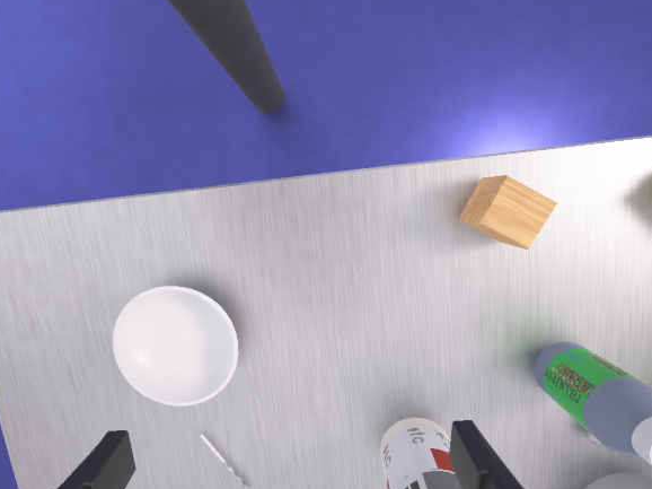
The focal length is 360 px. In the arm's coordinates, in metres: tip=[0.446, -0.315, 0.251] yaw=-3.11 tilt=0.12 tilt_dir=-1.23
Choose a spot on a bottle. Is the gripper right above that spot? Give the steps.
Bottle: at (610, 403)
Going straight down, the gripper lands at: (313, 292)
Error right in the image ≈ 0.197 m
Error up in the image ≈ -0.059 m
Image right, in the arm's axes = (cos(yaw), sin(yaw)) = (cos(-3.11), sin(-3.11)) = (-1.000, -0.032)
Image up, in the arm's axes = (-sin(yaw), cos(yaw)) = (0.032, -1.000)
Move = error right × image right + error up × image up = 0.197 × (-1.000, -0.032) + (-0.059) × (0.032, -1.000) = (-0.199, 0.053) m
Target = tip + move = (0.446, -0.315) + (-0.199, 0.053) = (0.247, -0.262) m
Distance to move = √((-0.199)² + 0.053²) = 0.206 m
Lined up (within 0.02 m)? 0.206 ≥ 0.02, so no
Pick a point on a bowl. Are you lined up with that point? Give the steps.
Bowl: at (175, 346)
Going straight down, the gripper lands at: (313, 292)
Error right in the image ≈ -0.123 m
Error up in the image ≈ -0.045 m
Image right, in the arm's axes = (cos(yaw), sin(yaw)) = (cos(-3.11), sin(-3.11)) = (-1.000, -0.032)
Image up, in the arm's axes = (-sin(yaw), cos(yaw)) = (0.032, -1.000)
Move = error right × image right + error up × image up = -0.123 × (-1.000, -0.032) + (-0.045) × (0.032, -1.000) = (0.122, 0.049) m
Target = tip + move = (0.446, -0.315) + (0.122, 0.049) = (0.568, -0.266) m
Distance to move = √(0.122² + 0.049²) = 0.131 m
Lined up (within 0.02 m)? 0.131 ≥ 0.02, so no
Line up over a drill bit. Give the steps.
Drill bit: at (222, 460)
Going straight down, the gripper lands at: (313, 292)
Error right in the image ≈ -0.089 m
Error up in the image ≈ -0.158 m
Image right, in the arm's axes = (cos(yaw), sin(yaw)) = (cos(-3.11), sin(-3.11)) = (-1.000, -0.032)
Image up, in the arm's axes = (-sin(yaw), cos(yaw)) = (0.032, -1.000)
Move = error right × image right + error up × image up = -0.089 × (-1.000, -0.032) + (-0.158) × (0.032, -1.000) = (0.084, 0.161) m
Target = tip + move = (0.446, -0.315) + (0.084, 0.161) = (0.530, -0.154) m
Distance to move = √(0.084² + 0.161²) = 0.182 m
Lined up to begin with (within 0.02 m)? 0.182 ≥ 0.02, so no
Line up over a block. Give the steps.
Block: at (508, 210)
Going straight down, the gripper lands at: (313, 292)
Error right in the image ≈ 0.139 m
Error up in the image ≈ 0.068 m
Image right, in the arm's axes = (cos(yaw), sin(yaw)) = (cos(-3.11), sin(-3.11)) = (-1.000, -0.032)
Image up, in the arm's axes = (-sin(yaw), cos(yaw)) = (0.032, -1.000)
Move = error right × image right + error up × image up = 0.139 × (-1.000, -0.032) + 0.068 × (0.032, -1.000) = (-0.137, -0.072) m
Target = tip + move = (0.446, -0.315) + (-0.137, -0.072) = (0.309, -0.387) m
Distance to move = √((-0.137)² + (-0.072)²) = 0.155 m
Lined up to begin with (within 0.02 m)? 0.155 ≥ 0.02, so no
